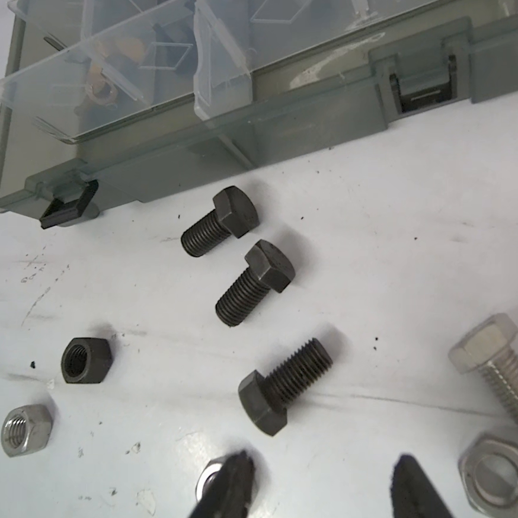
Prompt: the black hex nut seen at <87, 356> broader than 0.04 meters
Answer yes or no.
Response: no

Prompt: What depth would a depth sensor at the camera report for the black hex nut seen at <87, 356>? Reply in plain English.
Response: Approximately 0.216 meters.

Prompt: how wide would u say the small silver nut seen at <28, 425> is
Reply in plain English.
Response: roughly 0.029 meters

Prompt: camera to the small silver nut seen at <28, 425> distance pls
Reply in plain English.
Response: Estimated at 0.221 meters.

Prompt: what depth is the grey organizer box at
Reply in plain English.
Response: Roughly 0.151 meters.

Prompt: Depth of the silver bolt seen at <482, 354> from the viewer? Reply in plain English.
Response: Depth: 0.142 meters.

